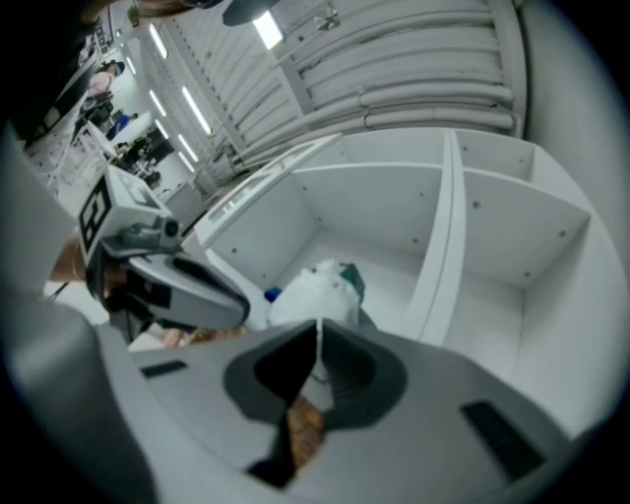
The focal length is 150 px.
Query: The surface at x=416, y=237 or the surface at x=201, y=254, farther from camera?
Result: The surface at x=201, y=254.
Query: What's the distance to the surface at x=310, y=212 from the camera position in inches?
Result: ~20.2 inches.
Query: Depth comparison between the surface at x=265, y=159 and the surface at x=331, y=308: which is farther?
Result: The surface at x=265, y=159.
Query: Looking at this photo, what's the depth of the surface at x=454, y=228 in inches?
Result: ~4.4 inches.
